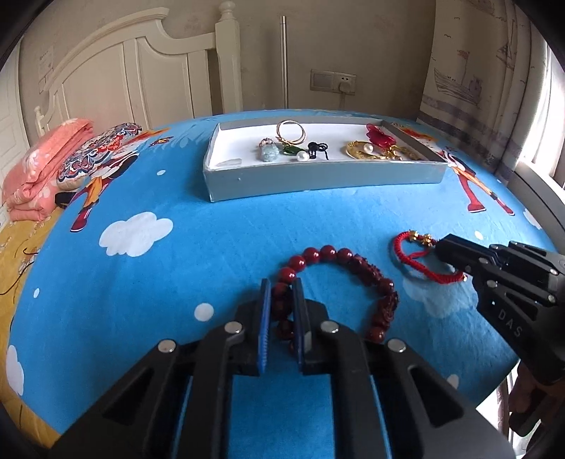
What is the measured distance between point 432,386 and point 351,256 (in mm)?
107

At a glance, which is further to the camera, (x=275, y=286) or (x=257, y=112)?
(x=257, y=112)

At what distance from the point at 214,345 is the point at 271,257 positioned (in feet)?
0.31

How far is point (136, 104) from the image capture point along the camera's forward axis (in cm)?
68.5

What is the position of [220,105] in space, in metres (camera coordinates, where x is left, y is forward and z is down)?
(0.245, 0.735, -0.508)

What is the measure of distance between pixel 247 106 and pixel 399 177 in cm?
75.9

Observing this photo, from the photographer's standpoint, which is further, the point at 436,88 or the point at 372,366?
the point at 436,88

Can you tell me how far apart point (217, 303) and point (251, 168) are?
114 mm

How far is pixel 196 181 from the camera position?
0.23m

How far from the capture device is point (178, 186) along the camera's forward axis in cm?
22.7

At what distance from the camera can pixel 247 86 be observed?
0.71 meters

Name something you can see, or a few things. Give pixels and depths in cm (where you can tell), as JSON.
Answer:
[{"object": "blue bedspread", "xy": [219, 226], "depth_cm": 17.7}, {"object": "grey tray", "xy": [318, 177], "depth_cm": 20.2}, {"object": "dark red bead bracelet", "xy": [353, 275]}, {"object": "cord bracelet", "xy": [417, 254]}]

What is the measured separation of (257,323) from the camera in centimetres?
7.9

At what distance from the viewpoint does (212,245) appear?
16.2 centimetres

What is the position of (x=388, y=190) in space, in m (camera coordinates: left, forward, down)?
(-0.118, 0.217, -0.047)

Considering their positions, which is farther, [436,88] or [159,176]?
[436,88]

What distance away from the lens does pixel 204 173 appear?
177 millimetres

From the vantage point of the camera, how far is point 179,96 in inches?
26.96
